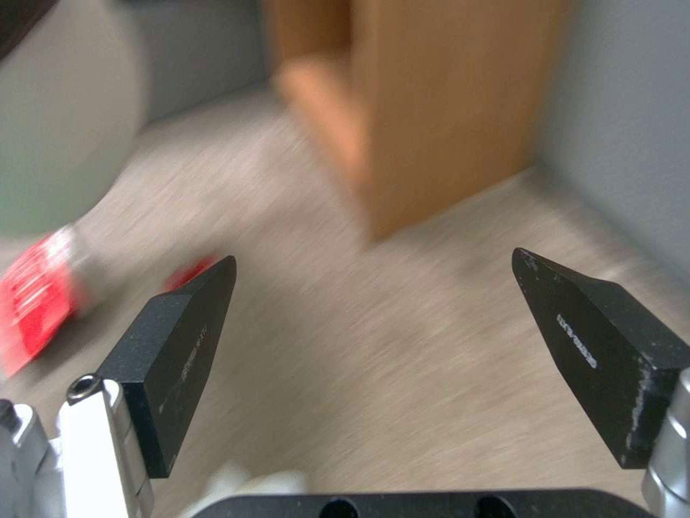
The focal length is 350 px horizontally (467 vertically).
The camera's distance to the spot at pixel [352, 200] comes out to 41.1 cm.
Of the spot at pixel [525, 483] and the spot at pixel [22, 377], the one nearer the lens is the spot at pixel [525, 483].
The 3D distance between the spot at pixel [458, 195] and the spot at pixel [22, 377] comes to 45.0 cm.
The segment joining the spot at pixel [525, 483] and the spot at pixel [576, 415] has a length of 6.3 cm.
The spot at pixel [37, 361] and the spot at pixel [352, 200] sit about 32.7 cm from each other.
The extra depth of the spot at pixel [37, 361] over the spot at pixel [576, 415] is 4.5 cm.
Ranking the spot at pixel [458, 195] and the spot at pixel [54, 362] by depth, the farther comes out as the spot at pixel [458, 195].
